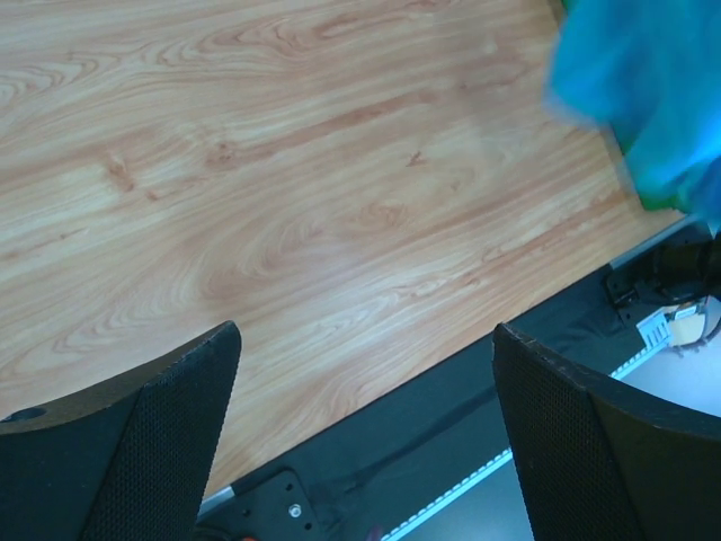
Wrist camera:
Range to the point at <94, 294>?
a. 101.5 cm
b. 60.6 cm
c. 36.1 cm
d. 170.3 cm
c

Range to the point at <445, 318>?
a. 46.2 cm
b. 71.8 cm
a

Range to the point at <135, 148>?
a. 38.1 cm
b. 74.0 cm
a

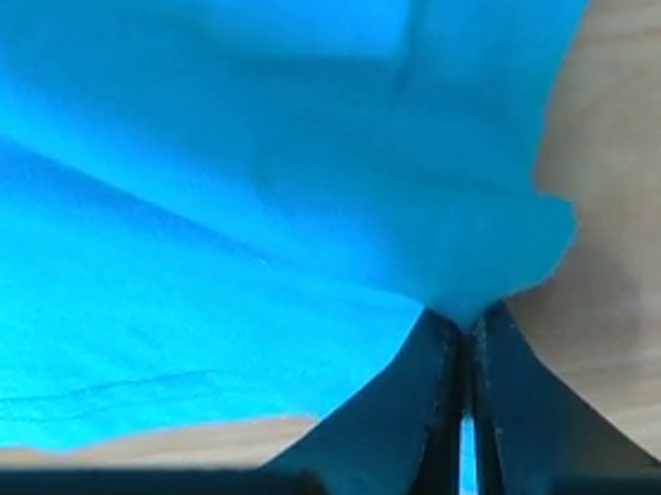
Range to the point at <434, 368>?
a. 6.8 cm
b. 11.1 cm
b

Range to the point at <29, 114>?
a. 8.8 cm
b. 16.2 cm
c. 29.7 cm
b

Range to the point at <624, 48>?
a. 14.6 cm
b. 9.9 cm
a

